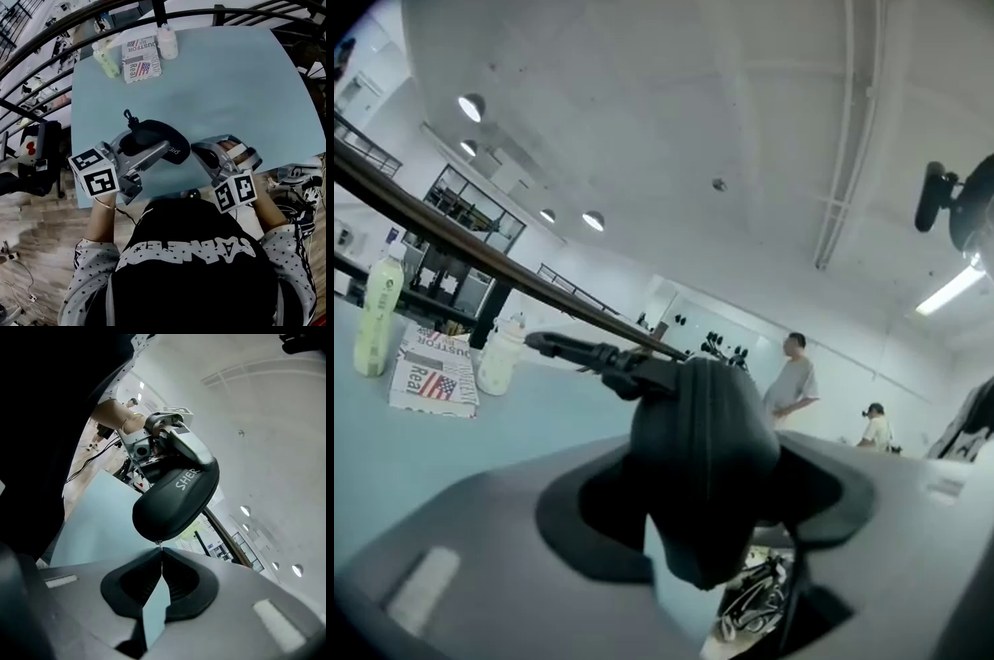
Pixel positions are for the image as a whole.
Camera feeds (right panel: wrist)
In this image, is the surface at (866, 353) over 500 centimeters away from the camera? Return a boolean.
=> False
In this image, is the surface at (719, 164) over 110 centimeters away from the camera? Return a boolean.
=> True
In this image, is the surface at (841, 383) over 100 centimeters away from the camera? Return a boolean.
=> True
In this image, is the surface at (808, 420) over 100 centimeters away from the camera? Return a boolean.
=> True
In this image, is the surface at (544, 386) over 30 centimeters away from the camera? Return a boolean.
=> True
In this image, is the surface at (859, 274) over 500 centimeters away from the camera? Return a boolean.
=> False
